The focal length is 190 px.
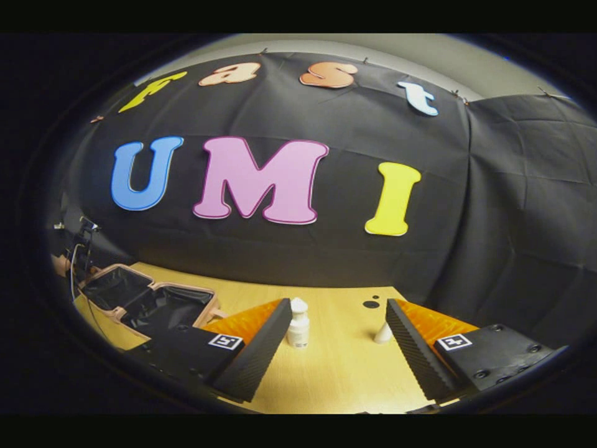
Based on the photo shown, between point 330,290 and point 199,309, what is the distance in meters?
0.454

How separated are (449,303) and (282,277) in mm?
761

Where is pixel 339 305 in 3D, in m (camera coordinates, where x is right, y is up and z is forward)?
(0.120, -0.289, 0.528)

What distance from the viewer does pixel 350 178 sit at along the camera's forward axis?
513 millimetres

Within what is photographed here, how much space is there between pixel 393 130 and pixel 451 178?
0.320m

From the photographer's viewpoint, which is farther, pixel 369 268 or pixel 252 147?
pixel 369 268

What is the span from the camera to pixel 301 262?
22.90 inches

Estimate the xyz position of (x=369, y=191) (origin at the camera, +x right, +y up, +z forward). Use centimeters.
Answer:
(20.6, 11.3, 52.5)

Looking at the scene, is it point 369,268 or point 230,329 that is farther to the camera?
point 369,268

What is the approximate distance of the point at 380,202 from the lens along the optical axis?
53.5 centimetres

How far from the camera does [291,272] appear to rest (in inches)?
23.32

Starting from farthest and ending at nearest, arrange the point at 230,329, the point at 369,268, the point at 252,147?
the point at 369,268 > the point at 252,147 > the point at 230,329

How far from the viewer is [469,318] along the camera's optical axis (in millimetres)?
461

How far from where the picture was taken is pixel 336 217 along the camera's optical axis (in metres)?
0.541

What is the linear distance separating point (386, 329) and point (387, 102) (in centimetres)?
77.4

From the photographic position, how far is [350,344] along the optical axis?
0.347 meters

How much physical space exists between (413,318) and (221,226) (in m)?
0.544

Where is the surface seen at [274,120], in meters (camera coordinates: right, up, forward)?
(-0.090, 0.342, 0.461)

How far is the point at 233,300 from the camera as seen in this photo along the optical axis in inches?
20.76

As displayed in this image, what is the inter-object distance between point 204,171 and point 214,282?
1.424ft

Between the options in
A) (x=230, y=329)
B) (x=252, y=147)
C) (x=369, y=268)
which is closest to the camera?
(x=230, y=329)

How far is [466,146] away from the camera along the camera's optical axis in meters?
0.484
